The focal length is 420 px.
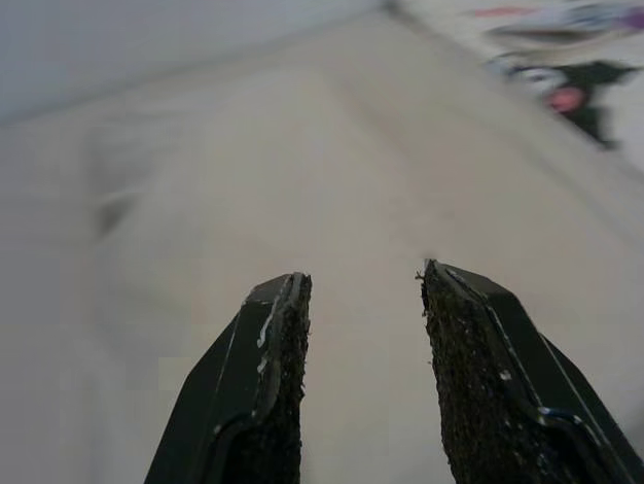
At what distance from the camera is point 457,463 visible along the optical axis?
0.08 m

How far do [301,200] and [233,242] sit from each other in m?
0.06

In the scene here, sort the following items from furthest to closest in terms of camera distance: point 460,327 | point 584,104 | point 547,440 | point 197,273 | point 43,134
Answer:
point 43,134 > point 584,104 > point 197,273 > point 460,327 > point 547,440

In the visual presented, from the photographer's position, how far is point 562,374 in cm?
6.3

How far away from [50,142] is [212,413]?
2.945 feet

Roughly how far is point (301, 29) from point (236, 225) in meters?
0.71

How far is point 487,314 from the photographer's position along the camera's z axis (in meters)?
0.07

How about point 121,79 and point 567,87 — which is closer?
point 567,87

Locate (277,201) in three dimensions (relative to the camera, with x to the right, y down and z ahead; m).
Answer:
(-0.035, -0.032, 0.335)

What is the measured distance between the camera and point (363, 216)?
32.1 cm

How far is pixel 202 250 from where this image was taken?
31.4 centimetres

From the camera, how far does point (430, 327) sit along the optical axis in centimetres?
10.5

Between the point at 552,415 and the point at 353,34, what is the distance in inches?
35.93

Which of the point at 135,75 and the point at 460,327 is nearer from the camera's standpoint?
the point at 460,327

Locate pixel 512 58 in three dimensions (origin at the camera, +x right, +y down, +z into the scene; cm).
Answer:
(32.3, -31.1, 71.1)

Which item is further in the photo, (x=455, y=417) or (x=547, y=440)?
(x=455, y=417)

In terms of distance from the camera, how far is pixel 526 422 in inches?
2.36

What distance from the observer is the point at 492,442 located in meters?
0.07

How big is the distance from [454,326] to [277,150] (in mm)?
308

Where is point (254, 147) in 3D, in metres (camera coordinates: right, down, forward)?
(-0.059, -0.083, 0.374)

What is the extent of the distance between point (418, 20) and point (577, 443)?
0.94m

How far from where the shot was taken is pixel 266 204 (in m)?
0.34

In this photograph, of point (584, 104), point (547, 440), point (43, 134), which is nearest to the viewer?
point (547, 440)
